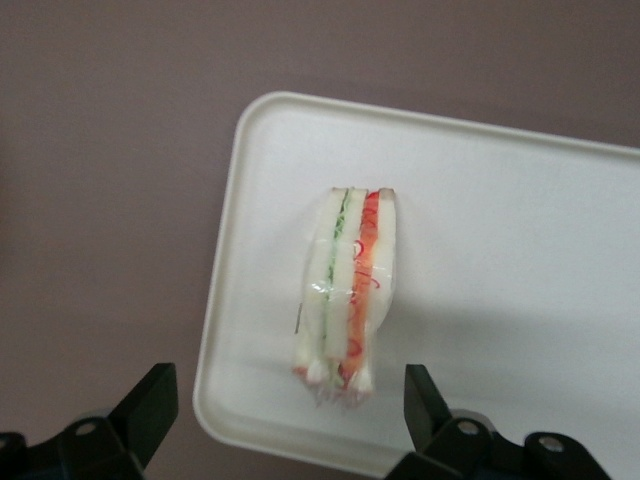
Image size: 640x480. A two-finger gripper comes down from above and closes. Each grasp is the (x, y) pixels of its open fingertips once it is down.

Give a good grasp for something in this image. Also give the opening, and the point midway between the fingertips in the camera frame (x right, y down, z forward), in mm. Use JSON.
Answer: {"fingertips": [[290, 291], [405, 308]], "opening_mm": 66, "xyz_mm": [14, 31, 221]}

